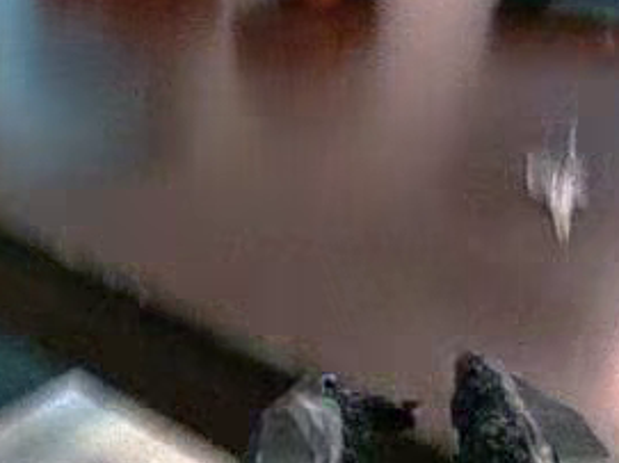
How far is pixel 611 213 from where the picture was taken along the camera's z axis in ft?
1.114

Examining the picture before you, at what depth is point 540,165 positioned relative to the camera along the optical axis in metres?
0.371

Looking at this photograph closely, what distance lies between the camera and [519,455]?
3.42 inches

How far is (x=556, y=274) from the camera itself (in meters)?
0.300

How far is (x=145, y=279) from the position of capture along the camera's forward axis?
277 mm

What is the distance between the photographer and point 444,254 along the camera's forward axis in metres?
0.305

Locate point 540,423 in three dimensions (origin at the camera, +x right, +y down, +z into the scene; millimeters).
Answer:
(23, 19, 92)

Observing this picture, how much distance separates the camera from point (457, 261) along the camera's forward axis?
30.3 centimetres

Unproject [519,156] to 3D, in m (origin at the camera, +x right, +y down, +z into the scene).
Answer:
(0.086, -0.030, 0.379)

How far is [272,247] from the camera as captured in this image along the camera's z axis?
0.300 m

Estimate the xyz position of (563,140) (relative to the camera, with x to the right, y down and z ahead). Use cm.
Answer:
(10.9, -3.9, 39.9)

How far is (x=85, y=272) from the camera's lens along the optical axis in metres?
0.281
